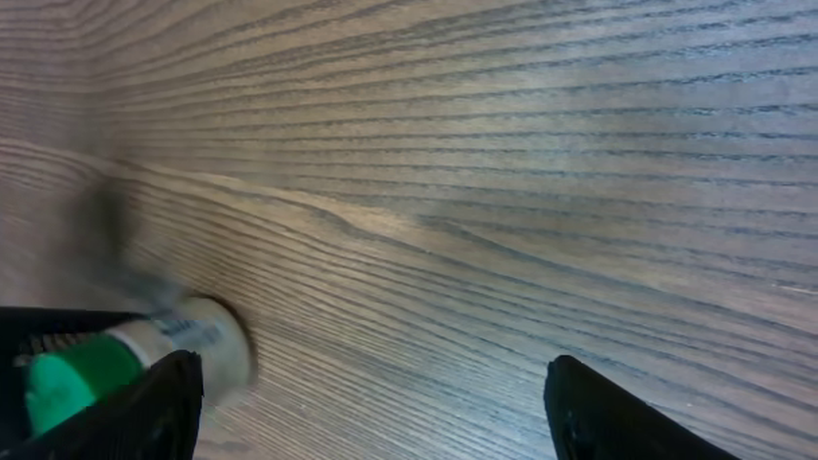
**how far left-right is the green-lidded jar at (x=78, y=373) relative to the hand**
left by 5.5 inches

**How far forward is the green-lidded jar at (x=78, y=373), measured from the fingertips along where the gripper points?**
roughly 3.0 inches

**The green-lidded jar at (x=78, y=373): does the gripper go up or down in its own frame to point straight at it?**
down

